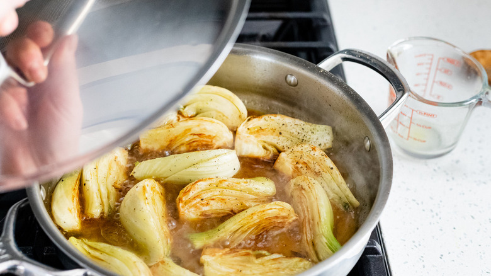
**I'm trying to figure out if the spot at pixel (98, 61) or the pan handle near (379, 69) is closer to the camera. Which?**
The spot at pixel (98, 61).

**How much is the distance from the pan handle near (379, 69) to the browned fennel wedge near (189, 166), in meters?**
About 0.187 m.

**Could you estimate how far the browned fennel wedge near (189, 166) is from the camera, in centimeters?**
About 62.7 cm.

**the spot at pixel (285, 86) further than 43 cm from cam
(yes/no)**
Yes.

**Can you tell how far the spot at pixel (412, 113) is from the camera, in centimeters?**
About 68.7 cm.

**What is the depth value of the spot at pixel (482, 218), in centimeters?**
About 65.3 cm.

